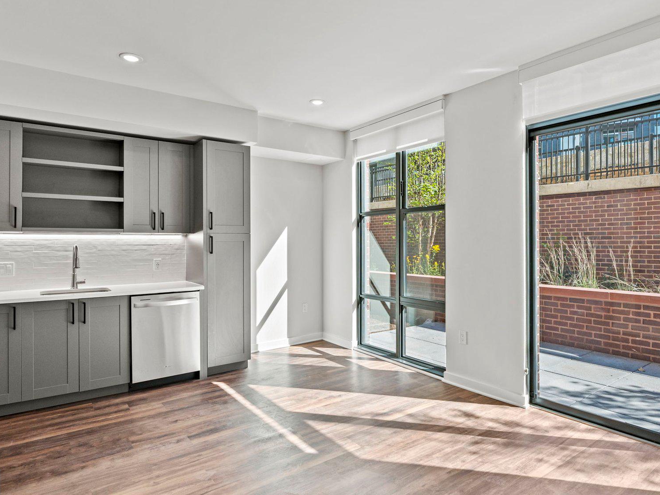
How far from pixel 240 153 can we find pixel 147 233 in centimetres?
126

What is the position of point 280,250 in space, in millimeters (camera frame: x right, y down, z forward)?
(-638, 40, 5415)

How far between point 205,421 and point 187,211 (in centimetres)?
219

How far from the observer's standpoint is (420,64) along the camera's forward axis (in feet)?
10.9

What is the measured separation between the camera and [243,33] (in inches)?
113

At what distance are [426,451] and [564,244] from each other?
1.91 metres

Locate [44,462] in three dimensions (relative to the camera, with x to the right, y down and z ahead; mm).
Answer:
(-1767, 1335, 2652)

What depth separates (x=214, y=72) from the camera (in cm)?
354

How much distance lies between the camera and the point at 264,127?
15.6ft

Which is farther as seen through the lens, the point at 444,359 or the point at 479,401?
the point at 444,359

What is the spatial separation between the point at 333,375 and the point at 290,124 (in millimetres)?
2908

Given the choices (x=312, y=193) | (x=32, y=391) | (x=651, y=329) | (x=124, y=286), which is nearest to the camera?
(x=651, y=329)

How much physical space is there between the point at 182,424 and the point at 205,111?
2.87m

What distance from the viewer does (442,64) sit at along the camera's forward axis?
3318 mm

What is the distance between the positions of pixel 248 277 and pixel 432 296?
6.55ft

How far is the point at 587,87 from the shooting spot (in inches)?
116

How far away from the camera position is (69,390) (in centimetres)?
358

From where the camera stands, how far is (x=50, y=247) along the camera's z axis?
13.2ft

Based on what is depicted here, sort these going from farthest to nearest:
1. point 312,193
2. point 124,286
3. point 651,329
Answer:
point 312,193 > point 124,286 > point 651,329

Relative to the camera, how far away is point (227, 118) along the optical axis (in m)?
4.33

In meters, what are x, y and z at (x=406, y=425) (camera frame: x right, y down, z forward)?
(0.58, 1.33, 3.10)

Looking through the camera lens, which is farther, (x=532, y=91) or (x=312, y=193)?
(x=312, y=193)
